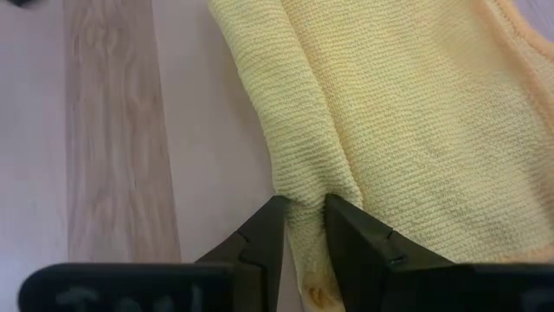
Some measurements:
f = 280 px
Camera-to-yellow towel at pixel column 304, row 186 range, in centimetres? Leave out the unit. 9.8
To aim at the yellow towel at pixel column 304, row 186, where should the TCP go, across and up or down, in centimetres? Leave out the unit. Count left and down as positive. (+0.1, -1.2)
